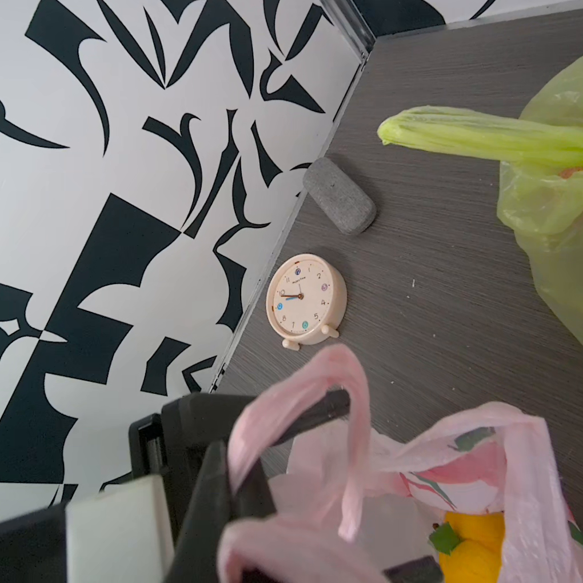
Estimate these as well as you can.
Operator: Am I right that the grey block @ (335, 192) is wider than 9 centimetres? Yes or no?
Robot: no
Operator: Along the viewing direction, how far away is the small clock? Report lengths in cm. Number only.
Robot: 56.3
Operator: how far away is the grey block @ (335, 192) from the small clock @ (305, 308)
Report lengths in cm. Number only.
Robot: 17.4
